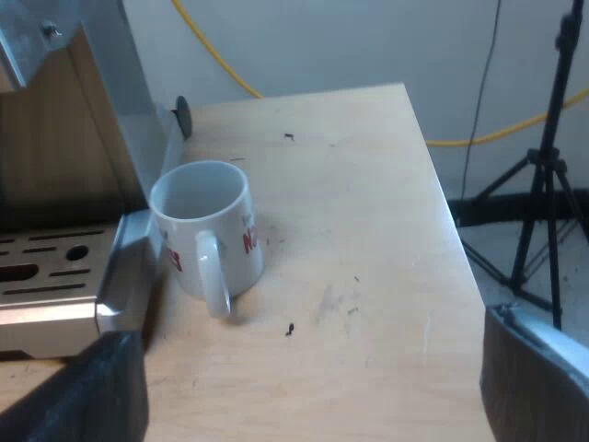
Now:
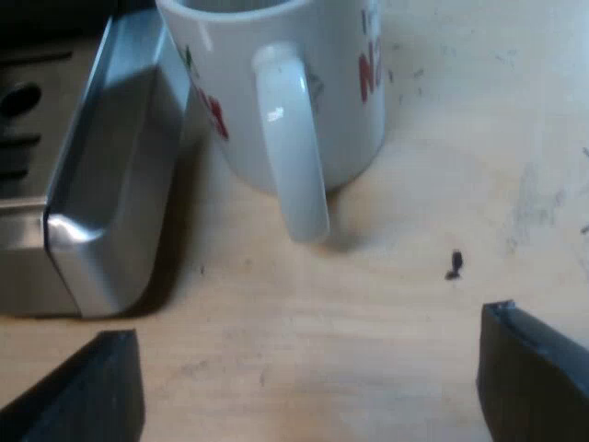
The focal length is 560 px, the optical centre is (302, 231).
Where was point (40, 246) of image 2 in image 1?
[92, 316]
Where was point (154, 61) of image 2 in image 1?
[145, 234]
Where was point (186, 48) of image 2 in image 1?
[165, 231]
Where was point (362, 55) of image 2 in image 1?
[244, 234]
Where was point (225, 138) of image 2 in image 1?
[180, 270]
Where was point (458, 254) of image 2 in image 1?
[292, 324]
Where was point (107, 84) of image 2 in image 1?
[122, 245]
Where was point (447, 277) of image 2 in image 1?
[286, 334]
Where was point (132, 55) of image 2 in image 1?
[134, 232]
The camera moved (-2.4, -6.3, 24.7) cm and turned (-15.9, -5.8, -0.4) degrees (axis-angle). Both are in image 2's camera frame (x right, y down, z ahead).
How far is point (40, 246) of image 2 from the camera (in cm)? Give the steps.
Match in image 1: (92, 316)
Lens distortion: small
Corrected for the turn = (92, 316) rotated by (15.9, 5.8, 0.4) degrees = (155, 158)
Disparity in x = 155 - 40 = 115 px
Pixels from centre = 155 - 302 = -147 px
Depth = (focal length · move right - pixels from centre · move ahead) / disparity = (560 · (-2.4) - (-147) · 24.7) / 115 = (-1344 - (-3630.9)) / 115 = 2286.9 / 115 = 19.9 cm
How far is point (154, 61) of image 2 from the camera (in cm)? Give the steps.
Match in image 1: (145, 234)
Lens distortion: small
Corrected for the turn = (145, 234) rotated by (15.9, 5.8, 0.4) degrees = (201, 75)
Disparity in x = 201 - 154 = 47 px
Pixels from centre = 201 - 302 = -101 px
Depth = (focal length · move right - pixels from centre · move ahead) / disparity = (560 · (-2.4) - (-101) · 24.7) / 47 = (-1344 - (-2494.7)) / 47 = 1150.7 / 47 = 24.5 cm
